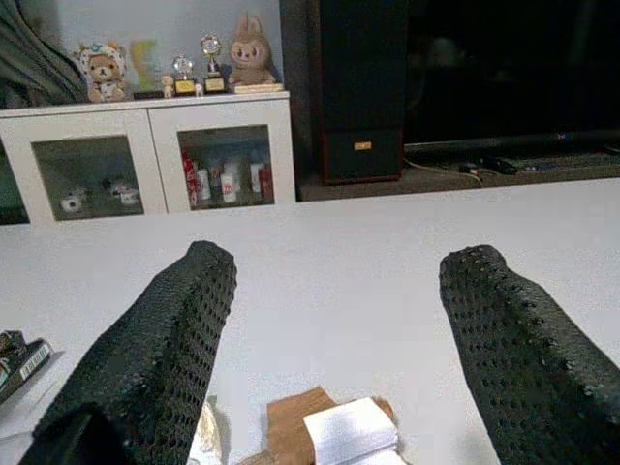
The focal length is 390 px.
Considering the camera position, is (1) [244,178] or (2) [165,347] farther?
(1) [244,178]

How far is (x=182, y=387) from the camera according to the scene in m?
0.071

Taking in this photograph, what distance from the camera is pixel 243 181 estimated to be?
45.84 inches

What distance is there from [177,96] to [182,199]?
362 millimetres

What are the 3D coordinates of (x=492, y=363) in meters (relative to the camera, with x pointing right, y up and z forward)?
(0.037, -0.028, 0.080)

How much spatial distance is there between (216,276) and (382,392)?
217 millimetres

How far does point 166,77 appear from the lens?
1211 millimetres

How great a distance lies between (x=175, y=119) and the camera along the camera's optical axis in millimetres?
1022

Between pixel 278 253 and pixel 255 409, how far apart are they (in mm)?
252

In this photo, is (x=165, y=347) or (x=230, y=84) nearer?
(x=165, y=347)

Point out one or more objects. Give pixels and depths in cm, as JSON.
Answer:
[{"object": "folded white paper", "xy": [334, 437], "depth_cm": 20.1}]

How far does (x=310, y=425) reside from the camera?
20.4 centimetres

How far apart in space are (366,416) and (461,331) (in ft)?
0.455

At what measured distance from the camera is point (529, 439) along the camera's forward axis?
0.223ft

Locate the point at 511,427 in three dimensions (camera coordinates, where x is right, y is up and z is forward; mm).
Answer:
(38, -38, 73)

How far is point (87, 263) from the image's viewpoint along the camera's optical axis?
50.9cm

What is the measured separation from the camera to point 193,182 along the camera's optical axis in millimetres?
1130

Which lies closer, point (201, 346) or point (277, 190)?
point (201, 346)
